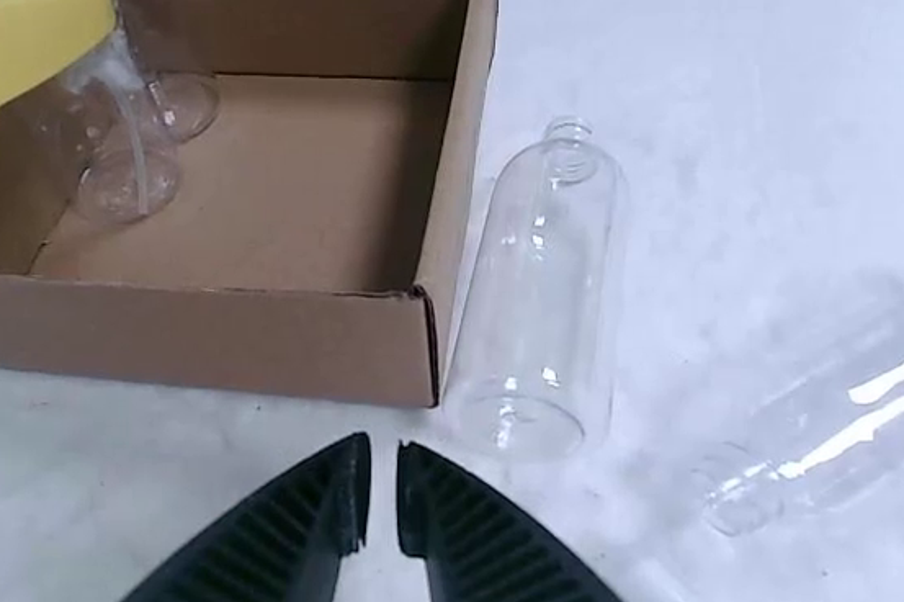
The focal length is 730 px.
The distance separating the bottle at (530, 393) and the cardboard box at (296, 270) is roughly 9.1 cm.
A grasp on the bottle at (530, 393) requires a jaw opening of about 4.6 cm.
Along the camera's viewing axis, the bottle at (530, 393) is 21.9 cm out.
